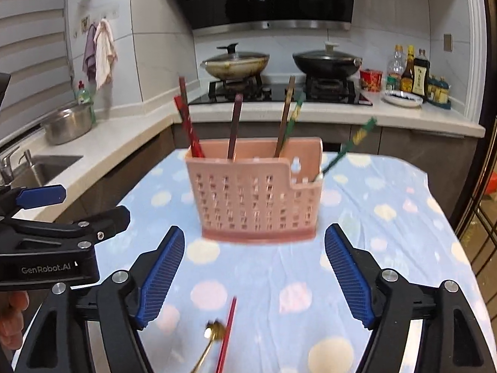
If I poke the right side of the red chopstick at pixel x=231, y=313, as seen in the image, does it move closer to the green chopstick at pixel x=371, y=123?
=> no
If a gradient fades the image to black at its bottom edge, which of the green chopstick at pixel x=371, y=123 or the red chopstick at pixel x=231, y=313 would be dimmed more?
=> the red chopstick
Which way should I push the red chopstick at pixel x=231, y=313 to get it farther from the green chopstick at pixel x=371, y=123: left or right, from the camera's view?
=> left
